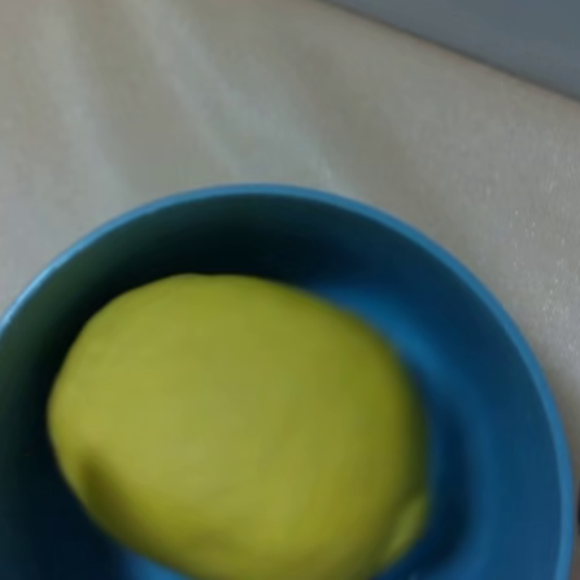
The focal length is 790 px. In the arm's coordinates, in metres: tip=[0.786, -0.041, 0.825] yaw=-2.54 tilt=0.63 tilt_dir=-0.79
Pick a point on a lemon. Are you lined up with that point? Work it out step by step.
Lemon: pixel (238, 424)
Going straight down, the gripper lands at: (279, 464)
Error right in the picture ≈ -0.008 m
Error up in the picture ≈ 0.006 m
Picture right, in the arm's axes = (cos(yaw), sin(yaw)) = (cos(-2.54), sin(-2.54)) = (-0.824, -0.566)
Picture up, in the arm's axes = (-sin(yaw), cos(yaw)) = (0.566, -0.824)
Move = error right × picture right + error up × picture up = -0.008 × (-0.824, -0.566) + 0.006 × (0.566, -0.824) = (0.010, 0.000) m
Goal = tip + move = (0.786, -0.041) + (0.010, 0.000) = (0.796, -0.041) m
Distance to move = √(0.010² + 0.000²) = 0.010 m
Lined up (within 0.02 m)? 0.010 < 0.02, so yes
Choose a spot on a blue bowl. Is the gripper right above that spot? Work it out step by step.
Blue bowl: pixel (501, 472)
Going straight down, the gripper lands at: (279, 464)
Error right in the picture ≈ 0.041 m
Error up in the picture ≈ -0.002 m
Picture right, in the arm's axes = (cos(yaw), sin(yaw)) = (cos(-2.54), sin(-2.54)) = (-0.824, -0.566)
Picture up, in the arm's axes = (-sin(yaw), cos(yaw)) = (0.566, -0.824)
Move = error right × picture right + error up × picture up = 0.041 × (-0.824, -0.566) + (-0.002) × (0.566, -0.824) = (-0.035, -0.022) m
Goal = tip + move = (0.786, -0.041) + (-0.035, -0.022) = (0.751, -0.063) m
Distance to move = √((-0.035)² + (-0.022)²) = 0.041 m
Lined up (within 0.02 m)? 0.041 ≥ 0.02, so no
